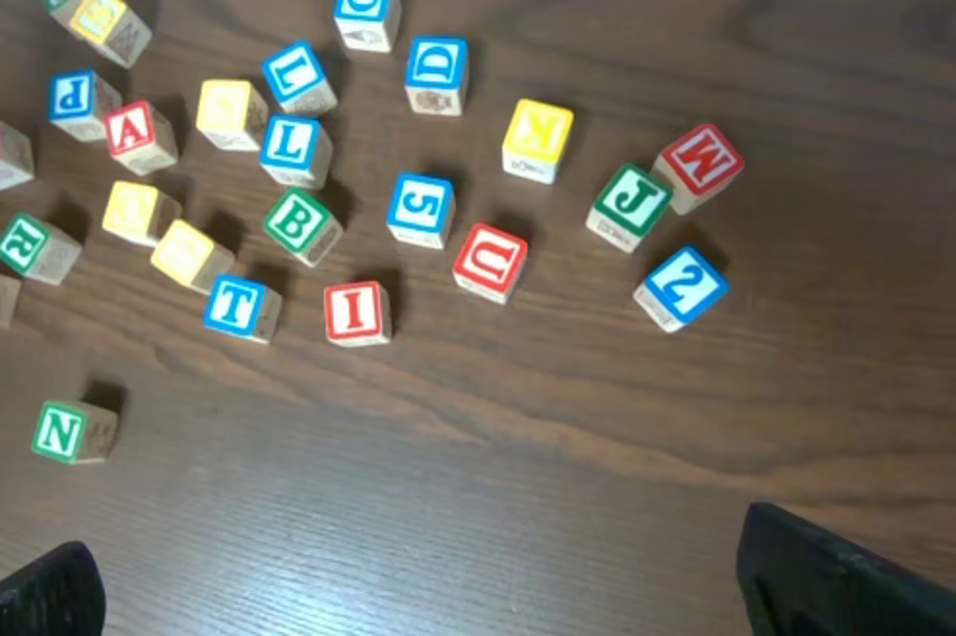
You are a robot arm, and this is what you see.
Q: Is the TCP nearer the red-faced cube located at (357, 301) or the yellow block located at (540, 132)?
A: The red-faced cube
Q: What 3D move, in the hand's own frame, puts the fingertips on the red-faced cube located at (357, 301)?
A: 22 mm to the left / 46 mm down / 241 mm forward
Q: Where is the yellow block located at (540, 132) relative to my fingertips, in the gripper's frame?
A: 73 mm to the right / 36 mm up / 274 mm forward
